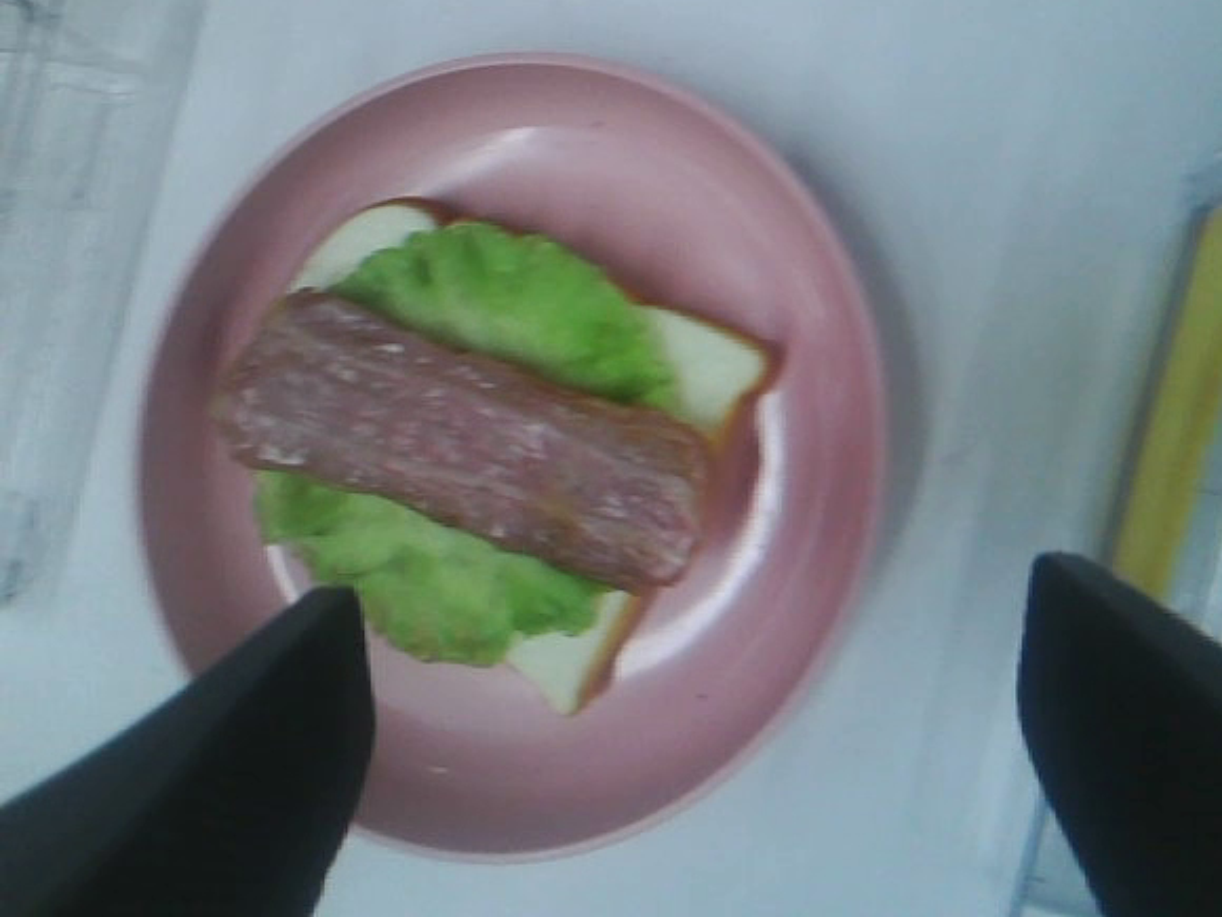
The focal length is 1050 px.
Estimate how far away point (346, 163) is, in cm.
30.0
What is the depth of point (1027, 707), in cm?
11.8
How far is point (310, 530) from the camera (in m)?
0.28
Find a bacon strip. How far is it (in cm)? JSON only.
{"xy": [454, 433], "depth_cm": 27.8}
